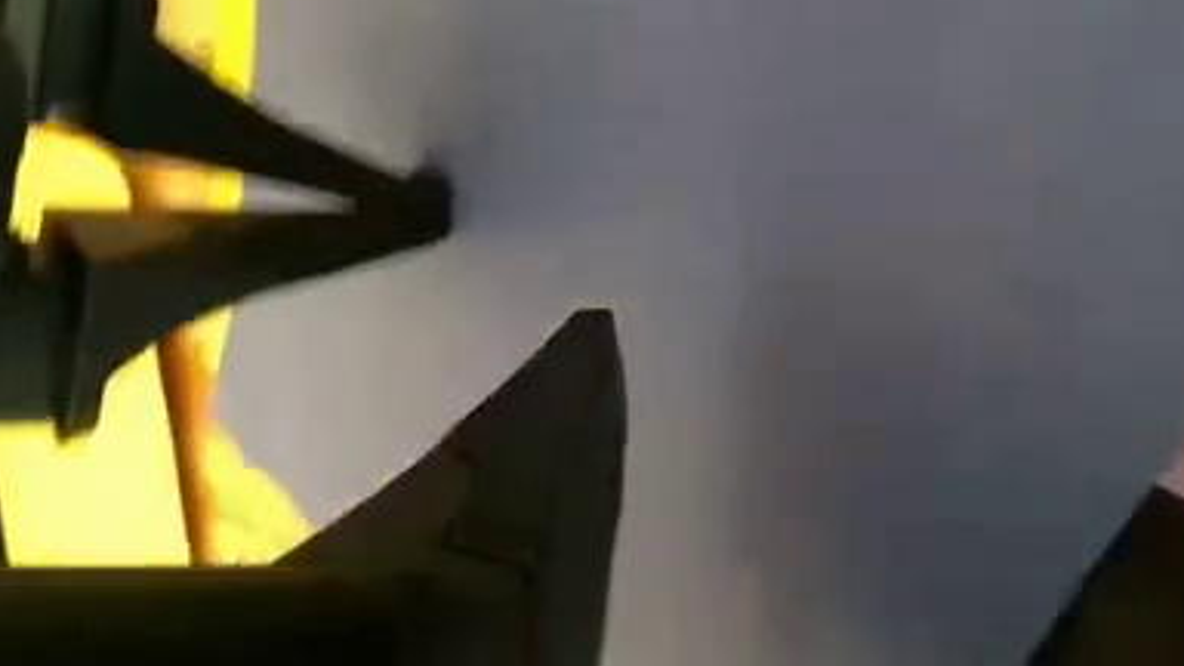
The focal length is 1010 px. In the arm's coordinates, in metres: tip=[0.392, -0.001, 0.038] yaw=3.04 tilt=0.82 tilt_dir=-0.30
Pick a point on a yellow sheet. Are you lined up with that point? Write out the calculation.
Yellow sheet: pixel (94, 507)
Going straight down, the gripper lands at: (921, 284)
Error right in the picture ≈ -0.329 m
Error up in the picture ≈ -0.160 m
Picture right, in the arm's axes = (cos(yaw), sin(yaw)) = (cos(3.04), sin(3.04)) = (-0.995, 0.101)
Picture up, in the arm's axes = (-sin(yaw), cos(yaw)) = (-0.101, -0.995)
Move = error right · picture right + error up · picture up = -0.329 · (-0.995, 0.101) + (-0.160) · (-0.101, -0.995) = (0.344, 0.126) m
New position = tip + move = (0.392, -0.001) + (0.344, 0.126) = (0.736, 0.125) m
Distance to move = √(0.344² + 0.126²) = 0.366 m
Lined up (within 0.02 m)? 0.366 ≥ 0.02, so no
